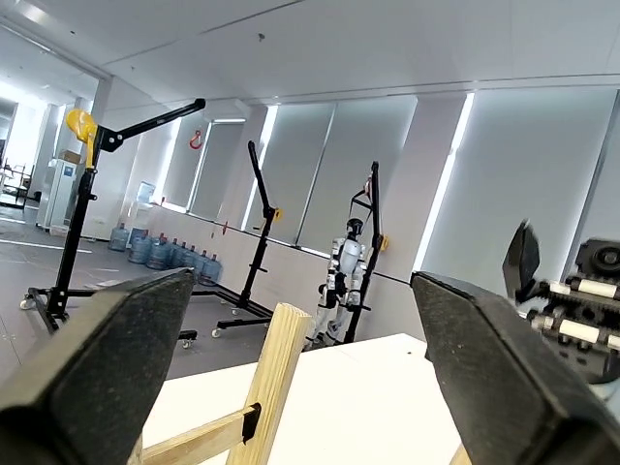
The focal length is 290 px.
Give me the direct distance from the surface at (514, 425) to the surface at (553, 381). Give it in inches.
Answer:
Roughly 0.6 inches
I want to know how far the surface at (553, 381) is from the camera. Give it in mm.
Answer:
Roughly 69 millimeters
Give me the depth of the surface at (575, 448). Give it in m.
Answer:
Roughly 0.068 meters
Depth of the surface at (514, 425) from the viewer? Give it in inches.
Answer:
Roughly 2.8 inches
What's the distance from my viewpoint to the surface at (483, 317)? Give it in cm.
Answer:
Roughly 6.8 centimeters
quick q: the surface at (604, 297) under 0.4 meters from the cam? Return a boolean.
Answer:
True
